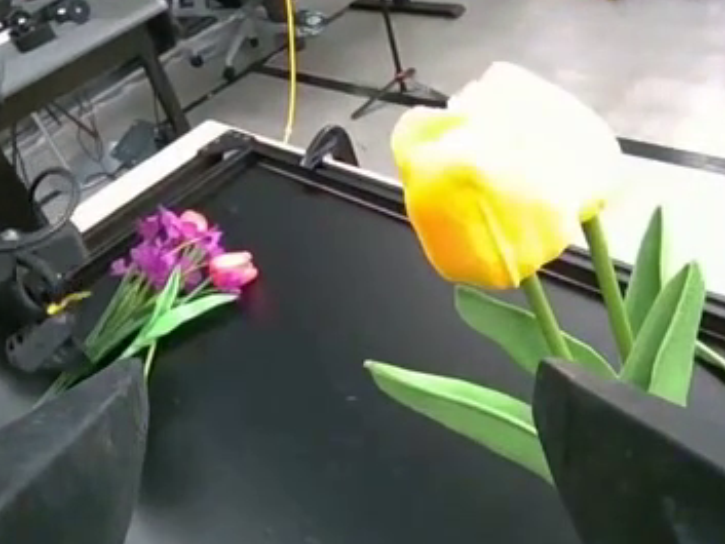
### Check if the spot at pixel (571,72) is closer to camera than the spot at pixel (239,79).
yes

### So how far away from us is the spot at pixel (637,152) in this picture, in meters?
2.118

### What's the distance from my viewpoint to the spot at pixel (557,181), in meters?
0.144

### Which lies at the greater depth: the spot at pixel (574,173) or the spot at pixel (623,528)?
spot at pixel (574,173)

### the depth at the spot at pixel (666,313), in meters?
0.173

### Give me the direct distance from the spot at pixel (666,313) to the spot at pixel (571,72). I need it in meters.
2.636

